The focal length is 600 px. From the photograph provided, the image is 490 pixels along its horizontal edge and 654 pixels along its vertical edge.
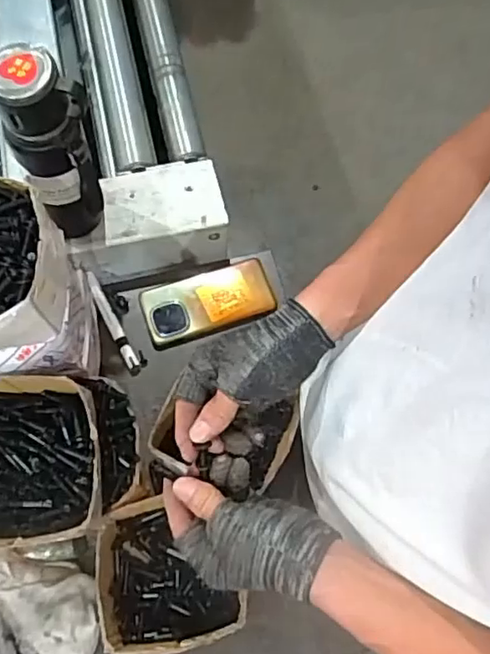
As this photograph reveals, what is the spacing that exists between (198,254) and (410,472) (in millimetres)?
482

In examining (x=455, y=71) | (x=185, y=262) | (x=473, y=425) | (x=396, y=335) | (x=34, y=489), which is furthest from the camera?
(x=455, y=71)

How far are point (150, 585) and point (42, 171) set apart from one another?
1.472ft

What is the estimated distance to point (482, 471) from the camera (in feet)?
1.114

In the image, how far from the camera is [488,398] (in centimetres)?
33.1

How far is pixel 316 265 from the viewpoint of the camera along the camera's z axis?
1.598 m

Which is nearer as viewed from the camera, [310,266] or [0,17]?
[0,17]

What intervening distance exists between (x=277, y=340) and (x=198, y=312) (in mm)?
299

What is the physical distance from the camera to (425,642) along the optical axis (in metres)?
0.405

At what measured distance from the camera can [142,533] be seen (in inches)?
25.94

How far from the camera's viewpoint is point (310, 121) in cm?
183.6

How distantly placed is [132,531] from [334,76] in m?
1.631

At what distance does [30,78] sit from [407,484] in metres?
0.449

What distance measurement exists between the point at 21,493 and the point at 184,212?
38.5cm

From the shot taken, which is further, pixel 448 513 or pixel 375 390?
pixel 375 390

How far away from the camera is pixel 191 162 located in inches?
30.50

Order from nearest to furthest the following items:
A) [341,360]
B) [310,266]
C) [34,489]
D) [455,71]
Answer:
1. [341,360]
2. [34,489]
3. [310,266]
4. [455,71]

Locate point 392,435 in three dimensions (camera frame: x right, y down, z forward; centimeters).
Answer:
(9.8, 7.2, 40.5)

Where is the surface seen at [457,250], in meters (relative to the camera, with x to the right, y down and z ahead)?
(0.131, -0.047, 0.375)

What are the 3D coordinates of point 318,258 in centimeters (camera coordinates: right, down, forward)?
(19.3, -18.1, 159.8)

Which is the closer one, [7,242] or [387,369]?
[387,369]

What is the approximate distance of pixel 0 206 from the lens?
20.47 inches

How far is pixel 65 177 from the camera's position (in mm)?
614
